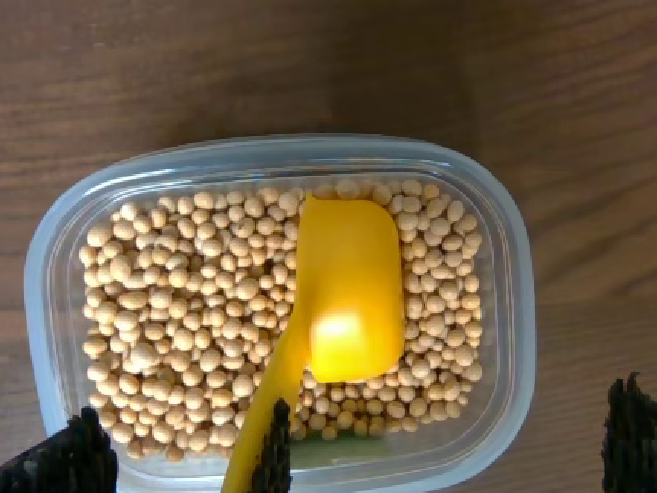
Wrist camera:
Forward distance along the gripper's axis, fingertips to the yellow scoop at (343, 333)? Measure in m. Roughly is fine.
0.06

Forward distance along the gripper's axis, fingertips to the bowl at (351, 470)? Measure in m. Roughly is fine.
0.05

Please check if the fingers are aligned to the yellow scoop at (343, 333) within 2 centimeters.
yes

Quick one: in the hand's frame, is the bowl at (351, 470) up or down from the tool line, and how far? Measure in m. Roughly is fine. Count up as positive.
-0.06

